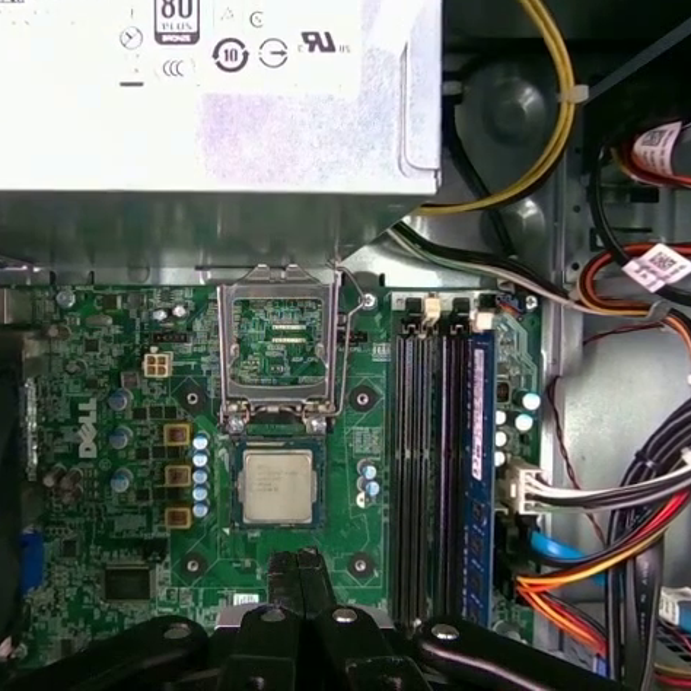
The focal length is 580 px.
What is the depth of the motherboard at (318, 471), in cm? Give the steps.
Actual span ~ 19.9 cm
Endpoints: (31, 477), (494, 468)
Apparent span = sqrt((494 - 31)**2 + (477 - 468)**2) = 463 px
Distance from the camera = focal length * actual span / apparent span = 580 * 19.9 / 463 = 24.9 cm
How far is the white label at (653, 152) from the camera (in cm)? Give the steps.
Actual span ~ 1.4 cm
Endpoints: (650, 170), (659, 127)
Apparent span = sqrt((659 - 650)**2 + (170 - 127)**2) = 44 px
Distance from the camera = focal length * actual span / apparent span = 580 * 1.4 / 44 = 18.5 cm
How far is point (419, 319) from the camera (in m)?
0.252
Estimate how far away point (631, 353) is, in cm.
27.5
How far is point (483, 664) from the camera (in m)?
0.097
